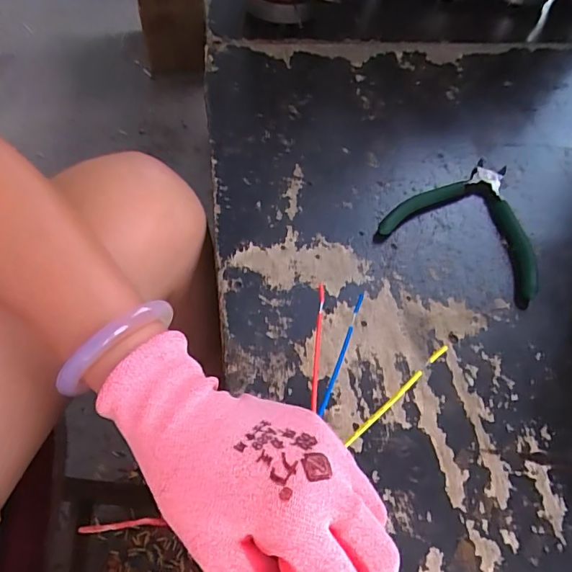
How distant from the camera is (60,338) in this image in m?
0.24

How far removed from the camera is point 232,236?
38.0 centimetres

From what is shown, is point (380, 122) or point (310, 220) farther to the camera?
point (380, 122)

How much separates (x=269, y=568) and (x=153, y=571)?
25.40 inches

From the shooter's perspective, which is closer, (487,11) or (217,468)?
(217,468)

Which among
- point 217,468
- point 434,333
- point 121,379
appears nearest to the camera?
point 217,468

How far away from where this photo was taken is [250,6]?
1.888 ft

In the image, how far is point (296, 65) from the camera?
0.54 meters

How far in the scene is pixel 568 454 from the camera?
30.8 centimetres

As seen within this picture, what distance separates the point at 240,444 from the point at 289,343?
13.2cm

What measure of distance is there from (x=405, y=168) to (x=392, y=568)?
348 mm

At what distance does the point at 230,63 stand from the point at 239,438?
1.578ft

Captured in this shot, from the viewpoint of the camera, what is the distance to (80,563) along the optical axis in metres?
0.71

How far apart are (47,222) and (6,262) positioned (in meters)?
0.03

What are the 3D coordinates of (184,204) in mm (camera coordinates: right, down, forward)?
(-75, -60, 353)

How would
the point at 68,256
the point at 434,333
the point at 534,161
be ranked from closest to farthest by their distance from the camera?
the point at 68,256 < the point at 434,333 < the point at 534,161

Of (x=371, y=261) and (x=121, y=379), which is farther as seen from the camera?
(x=371, y=261)

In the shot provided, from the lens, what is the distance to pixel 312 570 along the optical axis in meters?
0.18

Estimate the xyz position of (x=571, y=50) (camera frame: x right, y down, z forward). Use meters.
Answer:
(0.356, -0.294, 0.591)

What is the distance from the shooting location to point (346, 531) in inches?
7.55

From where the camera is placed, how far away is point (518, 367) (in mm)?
339

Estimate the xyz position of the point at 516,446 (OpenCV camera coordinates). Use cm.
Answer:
(14.9, 10.4, 30.7)

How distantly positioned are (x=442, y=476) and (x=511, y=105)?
40.9 centimetres
